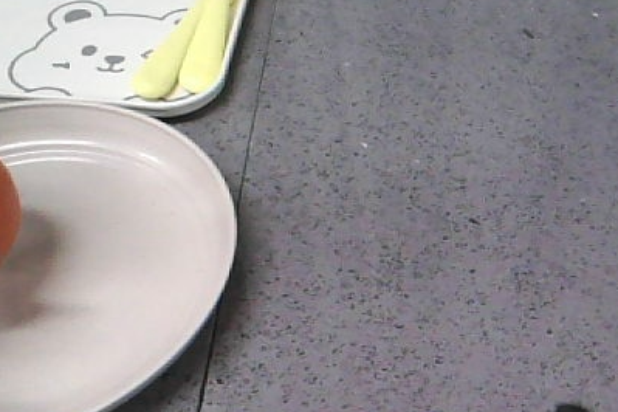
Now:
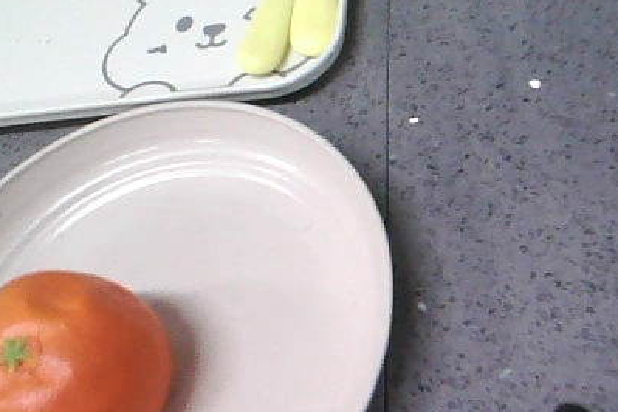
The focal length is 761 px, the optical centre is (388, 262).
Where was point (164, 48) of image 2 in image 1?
[67, 65]
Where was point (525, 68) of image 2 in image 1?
[359, 133]
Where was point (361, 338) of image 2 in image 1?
[202, 292]
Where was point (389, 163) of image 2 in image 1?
[244, 180]
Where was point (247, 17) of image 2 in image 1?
[144, 56]
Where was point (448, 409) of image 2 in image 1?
[261, 354]
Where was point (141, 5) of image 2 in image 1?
[52, 29]
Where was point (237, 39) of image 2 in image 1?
[133, 70]
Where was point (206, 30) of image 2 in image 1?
[107, 58]
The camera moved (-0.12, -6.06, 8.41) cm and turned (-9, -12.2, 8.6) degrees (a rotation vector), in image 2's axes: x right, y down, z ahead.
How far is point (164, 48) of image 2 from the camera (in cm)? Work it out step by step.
Match in image 1: (67, 65)
Lens distortion: small
Without the rotation = (67, 65) rotated by (9, 12.2, -8.6) degrees = (200, -12)
Disparity in y = -12 - 48 = -60 px
Pixels from centre = -12 - 262 = -274 px
Depth = (focal length * move down - pixels from centre * move ahead) / disparity = (761 * (-6.06) - (-274) * 8.41) / (-60) = (-4611.66 - (-2304.34)) / (-60) = -2307.32 / (-60) = 38.5 cm
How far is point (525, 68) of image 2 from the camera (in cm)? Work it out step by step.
Match in image 1: (359, 133)
Lens distortion: small
Without the rotation = (359, 133) rotated by (9, 12.2, -8.6) degrees = (495, -3)
Disparity in y = -3 - 68 = -71 px
Pixels from centre = -3 - 262 = -265 px
Depth = (focal length * move down - pixels from centre * move ahead) / disparity = (761 * (-6.06) - (-265) * 8.41) / (-71) = (-4611.66 - (-2228.65)) / (-71) = -2383.01 / (-71) = 33.6 cm
